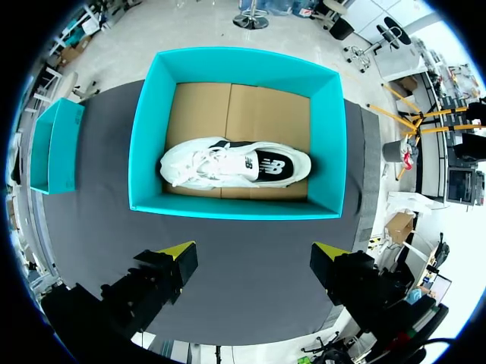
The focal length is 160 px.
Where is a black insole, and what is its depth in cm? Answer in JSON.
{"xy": [276, 166], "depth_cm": 31.8}
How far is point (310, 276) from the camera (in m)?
0.43
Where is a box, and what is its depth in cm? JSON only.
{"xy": [250, 67], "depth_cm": 26.3}
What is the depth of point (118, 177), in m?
0.31
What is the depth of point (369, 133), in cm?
41.5
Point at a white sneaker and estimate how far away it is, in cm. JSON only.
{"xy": [205, 163], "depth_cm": 26.5}
